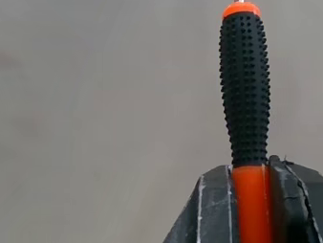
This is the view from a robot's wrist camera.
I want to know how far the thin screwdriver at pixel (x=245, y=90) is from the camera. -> approximately 9 cm
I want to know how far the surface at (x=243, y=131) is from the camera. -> approximately 9 cm
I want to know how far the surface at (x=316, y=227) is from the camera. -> approximately 6 cm
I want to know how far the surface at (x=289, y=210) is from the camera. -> approximately 7 cm
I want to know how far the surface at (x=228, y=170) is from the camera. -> approximately 9 cm
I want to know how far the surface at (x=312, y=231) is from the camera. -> approximately 6 cm
